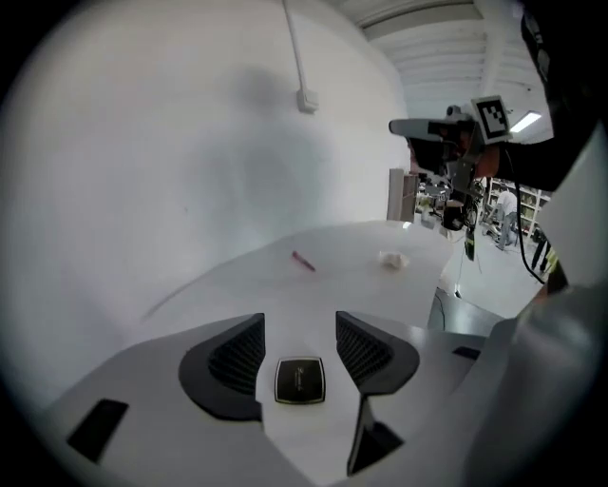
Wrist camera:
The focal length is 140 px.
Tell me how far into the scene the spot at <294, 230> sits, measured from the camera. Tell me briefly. In camera coordinates, the spot at <294, 230> has a depth of 0.629 metres.
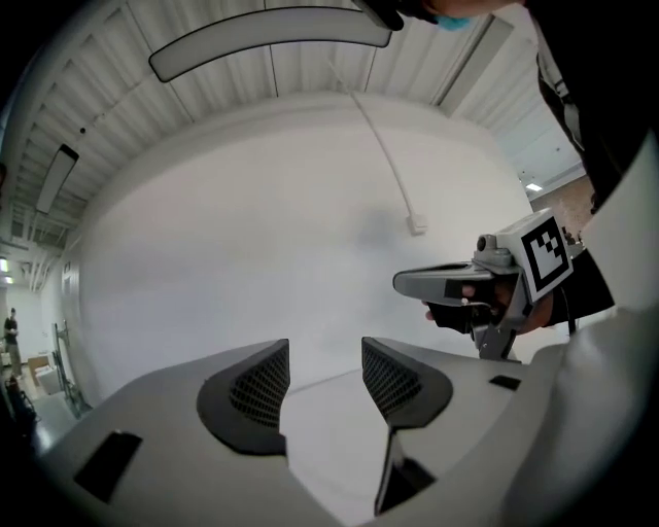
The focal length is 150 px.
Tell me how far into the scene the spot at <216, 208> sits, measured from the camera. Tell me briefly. In camera coordinates, the spot at <216, 208> has a depth of 0.648 metres.
